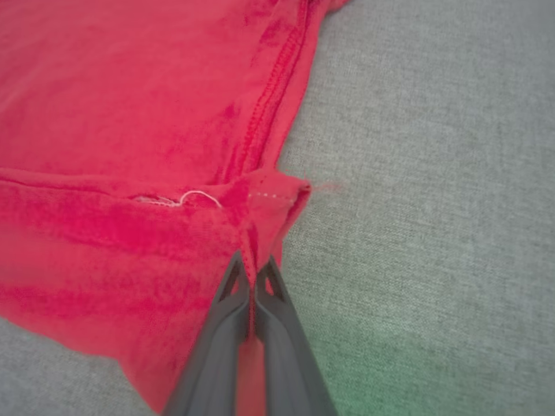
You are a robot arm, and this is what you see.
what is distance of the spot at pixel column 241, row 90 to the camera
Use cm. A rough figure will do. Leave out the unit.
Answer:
15
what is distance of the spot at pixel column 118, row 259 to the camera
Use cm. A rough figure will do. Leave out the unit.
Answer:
12
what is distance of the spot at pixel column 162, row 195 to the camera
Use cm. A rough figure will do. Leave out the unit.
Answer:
12
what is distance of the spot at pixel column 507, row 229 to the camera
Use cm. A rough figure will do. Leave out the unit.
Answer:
13
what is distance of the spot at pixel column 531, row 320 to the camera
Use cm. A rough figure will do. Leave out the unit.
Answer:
12
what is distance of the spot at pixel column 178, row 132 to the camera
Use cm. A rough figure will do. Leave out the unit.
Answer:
14
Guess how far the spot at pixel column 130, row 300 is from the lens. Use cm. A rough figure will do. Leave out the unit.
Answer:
11
